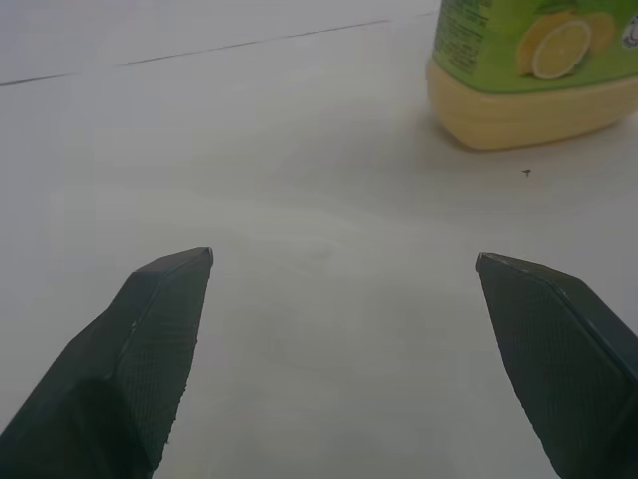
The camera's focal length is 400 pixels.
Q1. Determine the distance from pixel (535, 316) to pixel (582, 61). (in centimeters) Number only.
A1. 14.4

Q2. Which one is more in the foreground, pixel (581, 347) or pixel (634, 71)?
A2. pixel (581, 347)

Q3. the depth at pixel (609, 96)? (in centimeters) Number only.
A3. 17.7

